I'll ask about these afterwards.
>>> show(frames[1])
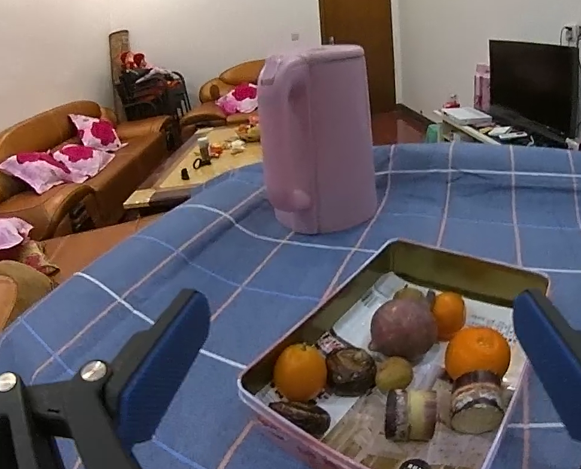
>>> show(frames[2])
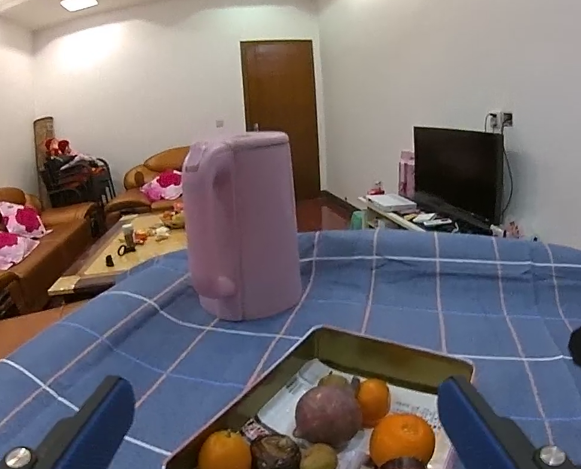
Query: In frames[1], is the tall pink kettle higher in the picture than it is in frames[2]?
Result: Yes
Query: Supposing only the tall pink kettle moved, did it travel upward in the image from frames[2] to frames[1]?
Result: Yes
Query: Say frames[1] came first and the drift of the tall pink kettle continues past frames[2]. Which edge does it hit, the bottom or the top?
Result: The bottom
